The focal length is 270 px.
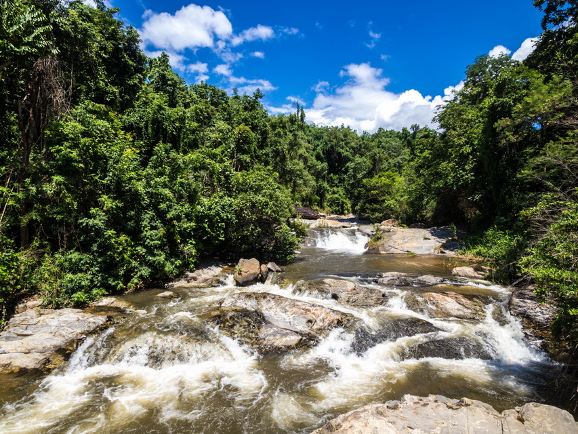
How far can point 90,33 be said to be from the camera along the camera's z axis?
14391 mm

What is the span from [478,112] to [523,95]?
7.86 meters

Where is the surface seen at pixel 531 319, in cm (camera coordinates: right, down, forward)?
(778, 326, 852)

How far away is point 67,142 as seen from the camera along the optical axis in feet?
33.5

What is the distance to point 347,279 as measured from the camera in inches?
501

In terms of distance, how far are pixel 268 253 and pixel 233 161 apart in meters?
8.74

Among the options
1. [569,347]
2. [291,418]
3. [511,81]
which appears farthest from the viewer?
[511,81]

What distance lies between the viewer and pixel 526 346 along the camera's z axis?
758 centimetres

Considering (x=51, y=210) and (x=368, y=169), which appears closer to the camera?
(x=51, y=210)

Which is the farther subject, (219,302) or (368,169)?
(368,169)

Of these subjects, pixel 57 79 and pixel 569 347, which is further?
pixel 57 79

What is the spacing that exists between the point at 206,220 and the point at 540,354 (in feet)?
44.0

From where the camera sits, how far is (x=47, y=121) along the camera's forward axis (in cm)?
1040

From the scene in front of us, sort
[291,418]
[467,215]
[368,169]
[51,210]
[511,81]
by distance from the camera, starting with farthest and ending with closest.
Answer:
[368,169], [467,215], [511,81], [51,210], [291,418]

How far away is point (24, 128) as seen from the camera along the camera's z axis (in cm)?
1050

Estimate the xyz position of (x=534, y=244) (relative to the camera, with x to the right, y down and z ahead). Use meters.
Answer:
(7.07, 0.79, 7.66)

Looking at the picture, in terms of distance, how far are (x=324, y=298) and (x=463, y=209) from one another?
1939cm

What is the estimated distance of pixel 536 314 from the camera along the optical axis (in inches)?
340

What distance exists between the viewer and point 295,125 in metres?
42.6

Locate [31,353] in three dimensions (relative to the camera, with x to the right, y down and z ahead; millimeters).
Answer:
(-6539, 3468, 7020)

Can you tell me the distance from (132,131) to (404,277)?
1846cm

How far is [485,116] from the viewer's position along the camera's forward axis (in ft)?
61.7

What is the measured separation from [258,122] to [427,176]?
1769cm
